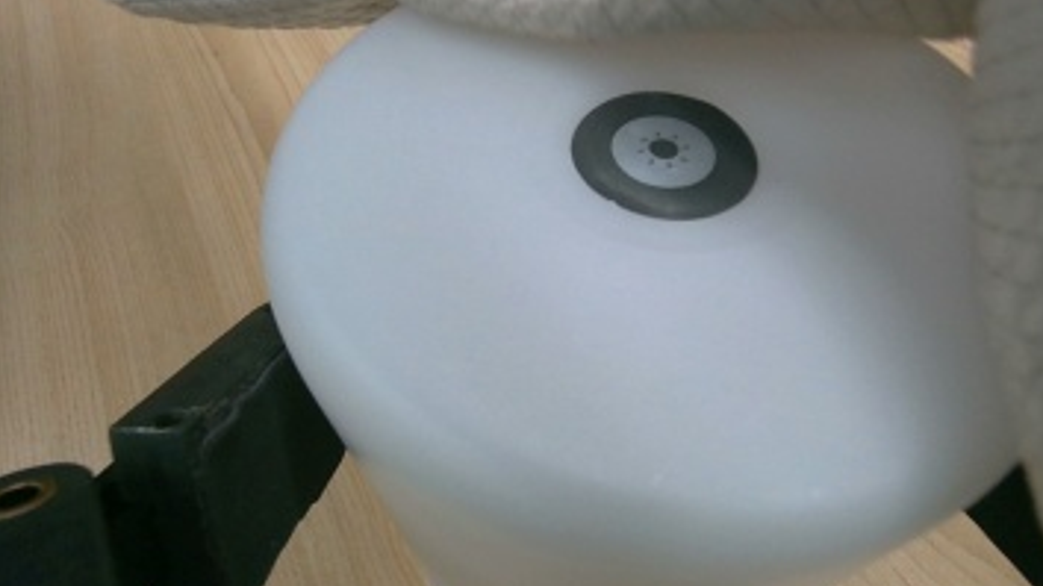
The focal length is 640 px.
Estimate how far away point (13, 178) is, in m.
0.221
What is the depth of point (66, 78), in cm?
25.5
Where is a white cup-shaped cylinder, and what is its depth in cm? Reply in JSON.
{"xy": [664, 410], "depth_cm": 4.7}
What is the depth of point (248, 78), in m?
0.259
